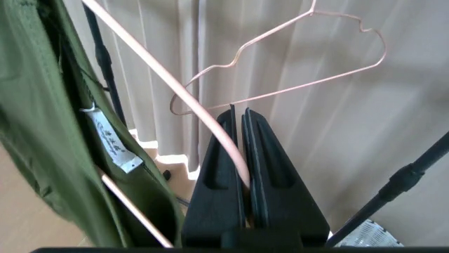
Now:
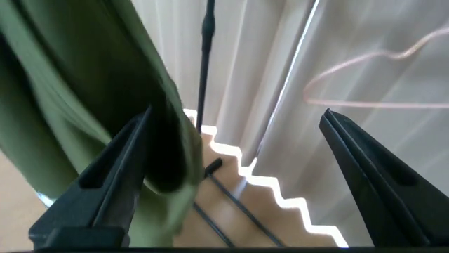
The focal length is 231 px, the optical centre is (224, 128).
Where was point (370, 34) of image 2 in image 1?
[248, 34]
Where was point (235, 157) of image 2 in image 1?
[182, 164]
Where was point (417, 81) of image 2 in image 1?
[294, 65]
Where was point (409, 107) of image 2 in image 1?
[297, 86]
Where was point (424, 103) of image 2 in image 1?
[305, 81]
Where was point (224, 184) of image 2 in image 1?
[177, 192]
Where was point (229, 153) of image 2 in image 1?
[175, 162]
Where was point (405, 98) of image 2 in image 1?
[291, 80]
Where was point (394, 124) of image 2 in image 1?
[292, 102]
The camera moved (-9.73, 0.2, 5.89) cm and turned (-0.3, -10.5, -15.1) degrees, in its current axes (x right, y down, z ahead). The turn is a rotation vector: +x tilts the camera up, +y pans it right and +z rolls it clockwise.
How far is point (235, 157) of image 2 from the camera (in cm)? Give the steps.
In image 1: (182, 164)
Lens distortion: small
Without the rotation = (182, 164) rotated by (0.3, 10.5, 15.1) degrees = (217, 156)
Shift in x = 217 − 235 = -18 px
Pixels from centre = 217 − 224 = -7 px
Depth = (focal length × move right − pixels from centre × move ahead) / shift = (231 × (-9.73) − (-7) × 5.89) / (-18) = (-2247.63 − (-41.23)) / (-18) = -2206.4 / (-18) = 122.6 cm
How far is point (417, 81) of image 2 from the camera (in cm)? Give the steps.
In image 1: (294, 65)
Lens distortion: small
Without the rotation = (294, 65) rotated by (0.3, 10.5, 15.1) degrees = (359, 86)
Shift in x = 359 − 417 = -58 px
Pixels from centre = 359 − 224 = 135 px
Depth = (focal length × move right − pixels from centre × move ahead) / shift = (231 × (-9.73) − 135 × 5.89) / (-58) = (-2247.63 − 795.15) / (-58) = -3042.78 / (-58) = 52.5 cm
